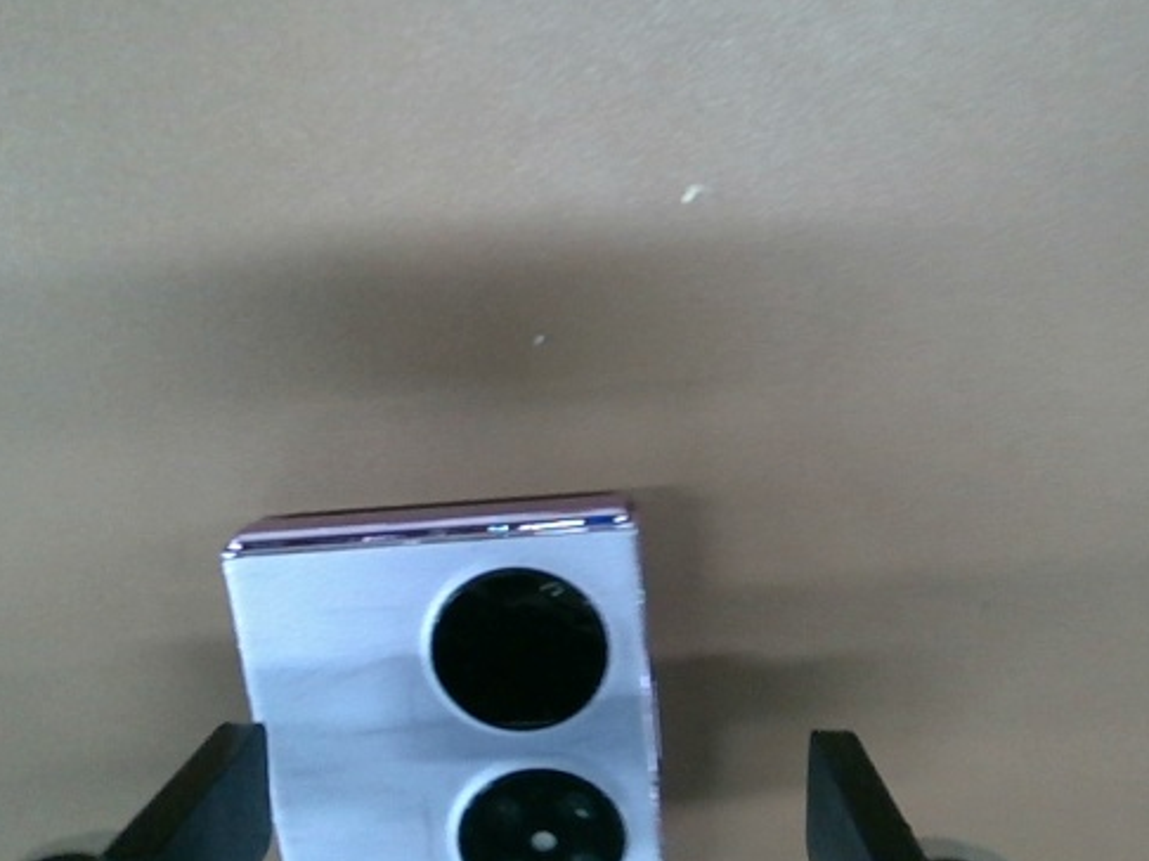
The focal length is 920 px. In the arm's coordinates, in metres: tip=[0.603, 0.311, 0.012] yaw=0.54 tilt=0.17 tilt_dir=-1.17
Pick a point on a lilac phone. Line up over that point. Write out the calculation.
Lilac phone: at (445, 739)
Spot straight below the gripper: (540, 749)
Error right in the picture: about -0.017 m
Error up in the picture: about 0.003 m
Picture right, in the arm's axes = (cos(yaw), sin(yaw)) = (cos(0.54), sin(0.54)) = (0.858, 0.514)
Picture up, in the arm's axes = (-sin(yaw), cos(yaw)) = (-0.514, 0.858)
Move = error right * picture right + error up * picture up = -0.017 * (0.858, 0.514) + 0.003 * (-0.514, 0.858) = (-0.016, -0.006) m
Target = tip + move = (0.603, 0.311) + (-0.016, -0.006) = (0.587, 0.305) m
Distance to move = sqrt((-0.016)^2 + (-0.006)^2) = 0.017 m
Lined up before moving (within 0.02 m)? 0.017 < 0.02, so yes
